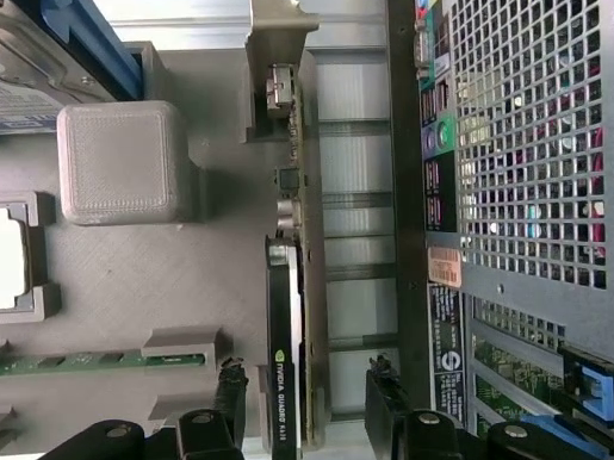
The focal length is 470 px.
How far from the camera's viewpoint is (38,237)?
233 mm

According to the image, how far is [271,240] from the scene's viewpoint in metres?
0.188

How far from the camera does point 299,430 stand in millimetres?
181

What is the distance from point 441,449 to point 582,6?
119 millimetres

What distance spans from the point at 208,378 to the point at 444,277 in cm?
13.2

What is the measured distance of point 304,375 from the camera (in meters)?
0.180

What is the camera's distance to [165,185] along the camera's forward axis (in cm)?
10.8

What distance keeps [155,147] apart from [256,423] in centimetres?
19.1

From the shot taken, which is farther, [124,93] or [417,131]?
[417,131]

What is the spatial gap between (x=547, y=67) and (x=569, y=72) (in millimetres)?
13

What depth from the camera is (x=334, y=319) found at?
0.263 metres

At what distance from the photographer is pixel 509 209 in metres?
0.172

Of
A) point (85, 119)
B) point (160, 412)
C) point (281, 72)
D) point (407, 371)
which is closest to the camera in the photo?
point (85, 119)

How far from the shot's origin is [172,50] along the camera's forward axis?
24.7cm

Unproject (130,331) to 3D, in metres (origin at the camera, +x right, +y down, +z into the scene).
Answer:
(-0.094, 0.054, 0.244)

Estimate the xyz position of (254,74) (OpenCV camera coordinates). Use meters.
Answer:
(-0.020, -0.060, 0.180)

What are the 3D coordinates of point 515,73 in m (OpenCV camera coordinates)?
(0.070, -0.053, 0.161)

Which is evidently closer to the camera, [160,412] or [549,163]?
[549,163]

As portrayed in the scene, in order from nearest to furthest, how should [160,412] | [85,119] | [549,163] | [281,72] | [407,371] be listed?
[85,119]
[549,163]
[281,72]
[160,412]
[407,371]

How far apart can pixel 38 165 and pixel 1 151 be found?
20mm

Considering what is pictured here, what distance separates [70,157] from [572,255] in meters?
0.137

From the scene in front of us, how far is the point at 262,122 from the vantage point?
8.90 inches
